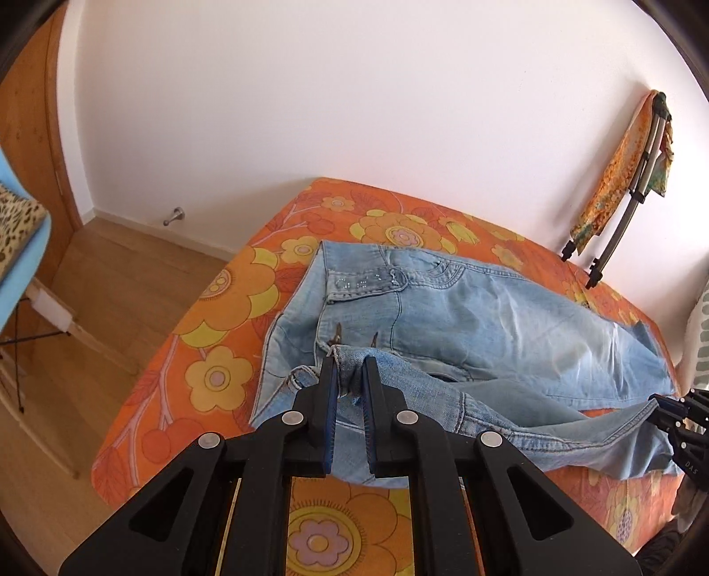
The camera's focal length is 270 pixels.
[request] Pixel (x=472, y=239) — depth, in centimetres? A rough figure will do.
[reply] 45 centimetres
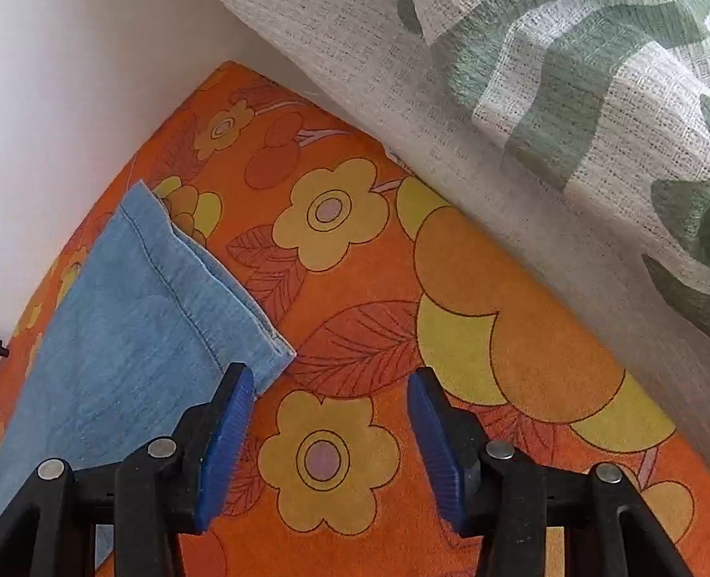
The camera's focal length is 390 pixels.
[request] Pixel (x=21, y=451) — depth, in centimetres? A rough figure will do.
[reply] 26 centimetres
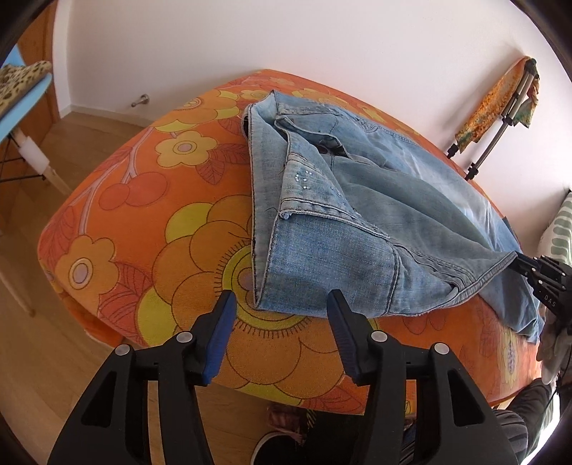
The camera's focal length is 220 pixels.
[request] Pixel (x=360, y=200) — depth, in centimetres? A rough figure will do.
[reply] 18 centimetres
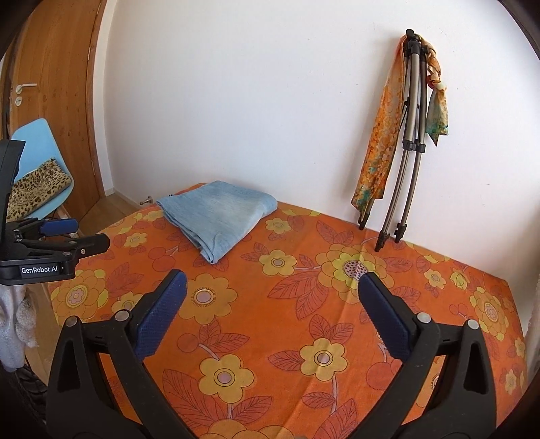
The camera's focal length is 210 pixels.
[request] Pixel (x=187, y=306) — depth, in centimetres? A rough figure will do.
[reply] 29 centimetres
